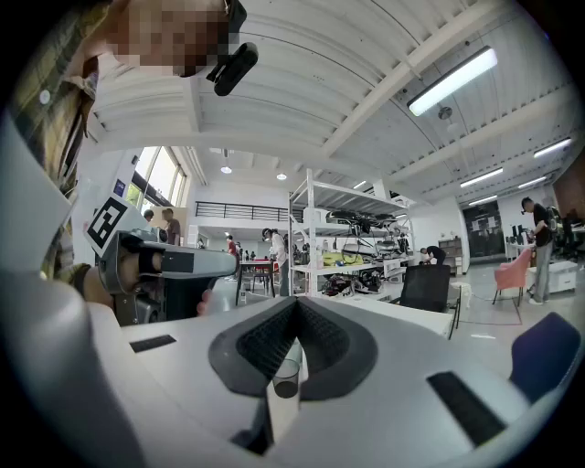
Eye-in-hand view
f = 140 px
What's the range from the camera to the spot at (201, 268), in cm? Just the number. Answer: 12.0
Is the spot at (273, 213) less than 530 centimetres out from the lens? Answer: No
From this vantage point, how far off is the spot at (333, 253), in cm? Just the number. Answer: 151.6
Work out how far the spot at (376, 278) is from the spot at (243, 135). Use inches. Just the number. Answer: 107.5
